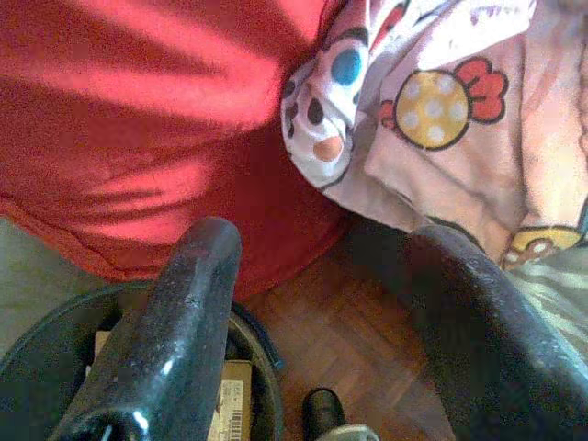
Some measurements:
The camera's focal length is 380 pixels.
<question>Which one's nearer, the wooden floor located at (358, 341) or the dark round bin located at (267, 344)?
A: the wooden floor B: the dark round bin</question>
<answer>B</answer>
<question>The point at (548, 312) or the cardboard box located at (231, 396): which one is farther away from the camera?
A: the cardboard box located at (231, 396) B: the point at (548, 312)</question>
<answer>A</answer>
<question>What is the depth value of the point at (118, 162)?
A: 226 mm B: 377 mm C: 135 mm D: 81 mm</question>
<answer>A</answer>
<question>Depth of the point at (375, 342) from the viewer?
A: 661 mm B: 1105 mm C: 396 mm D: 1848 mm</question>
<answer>A</answer>
